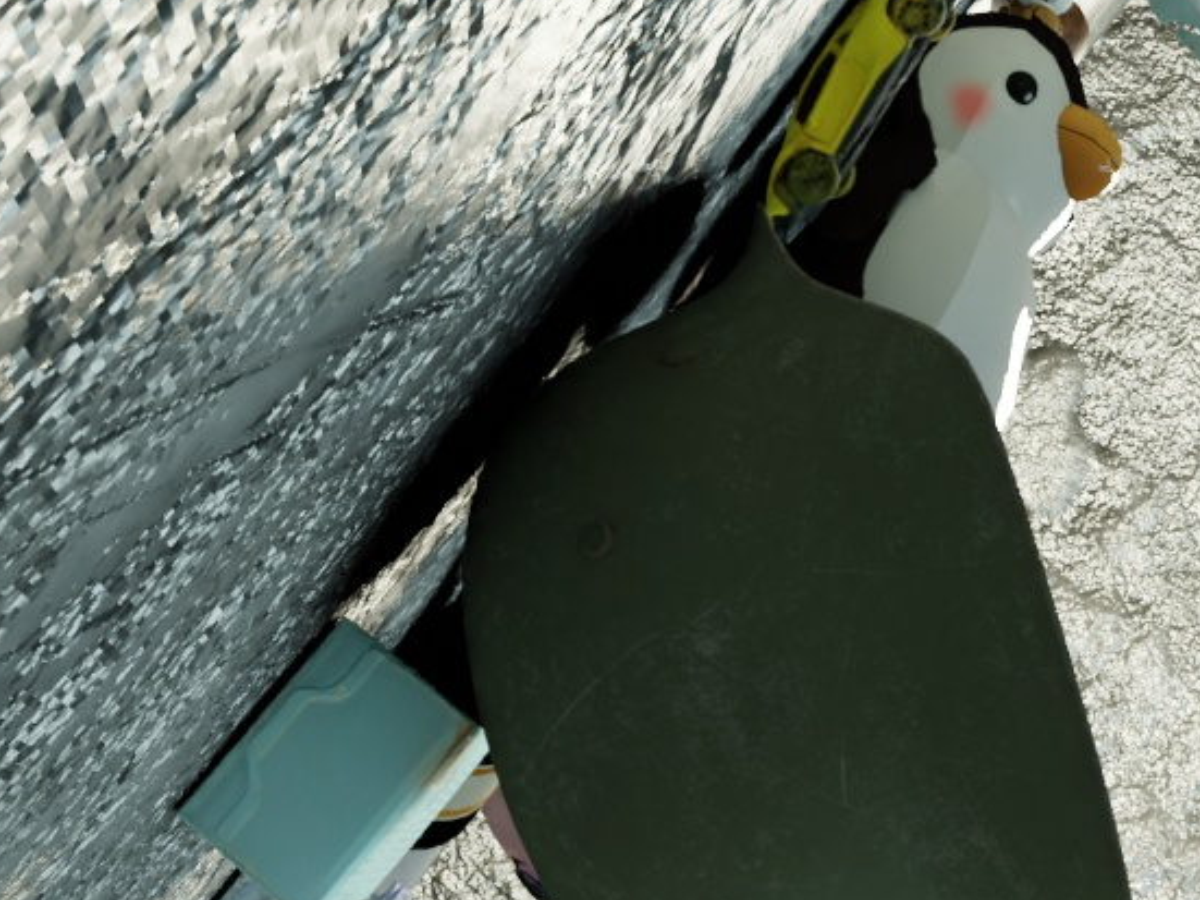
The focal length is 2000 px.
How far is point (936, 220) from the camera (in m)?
0.695
